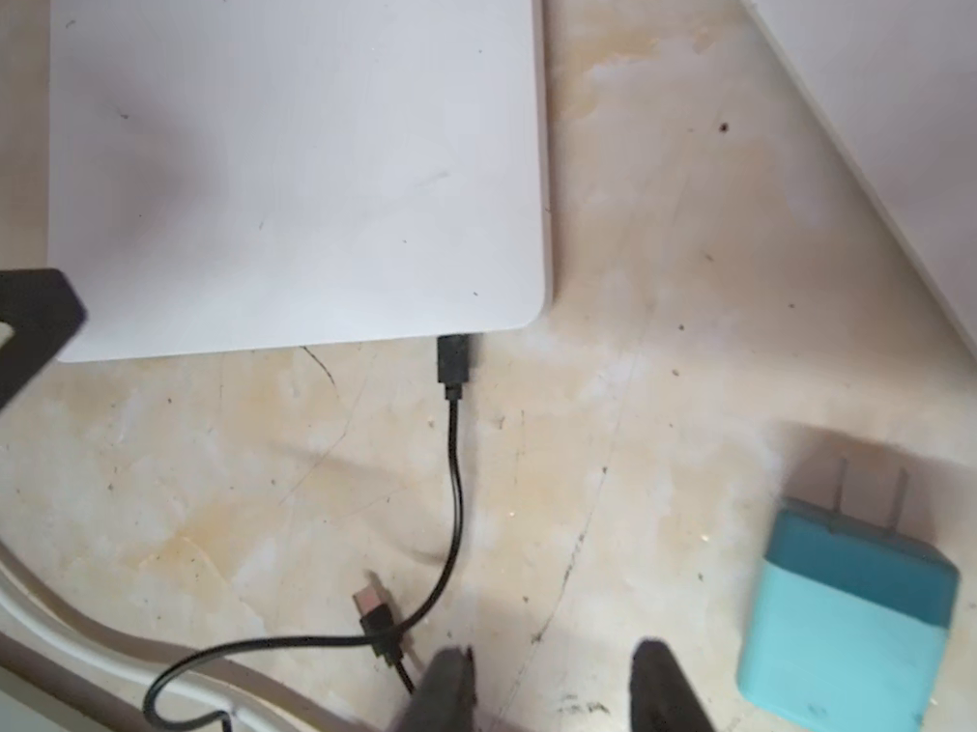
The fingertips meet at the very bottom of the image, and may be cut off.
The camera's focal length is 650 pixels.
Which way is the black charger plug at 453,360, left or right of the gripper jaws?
left
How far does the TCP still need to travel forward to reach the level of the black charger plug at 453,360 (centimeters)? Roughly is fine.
12 centimeters
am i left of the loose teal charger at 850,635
yep
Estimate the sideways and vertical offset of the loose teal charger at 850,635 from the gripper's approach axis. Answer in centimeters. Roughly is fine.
right: 7 centimeters, then down: 4 centimeters
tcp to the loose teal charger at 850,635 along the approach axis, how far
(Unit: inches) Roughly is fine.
2 inches
